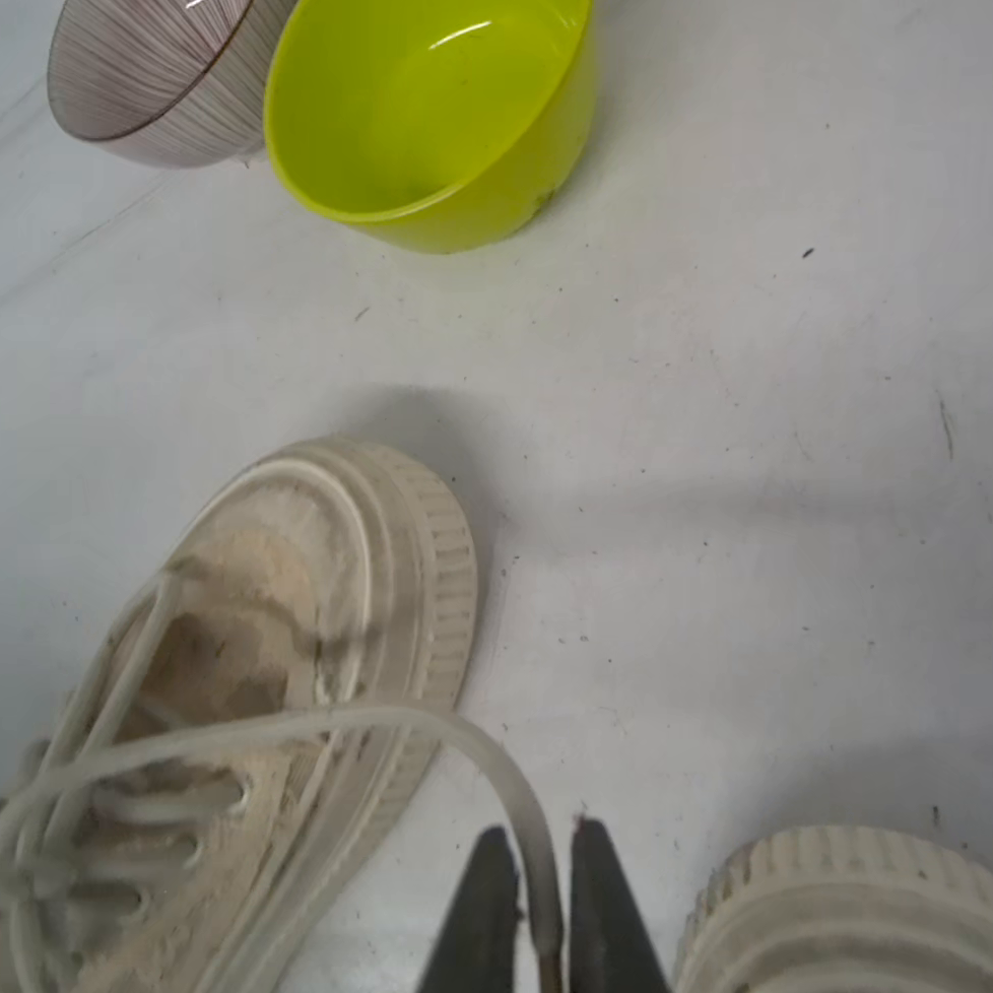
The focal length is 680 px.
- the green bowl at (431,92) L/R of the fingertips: left
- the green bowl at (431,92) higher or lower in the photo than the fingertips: higher
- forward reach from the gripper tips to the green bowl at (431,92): 223 millimeters
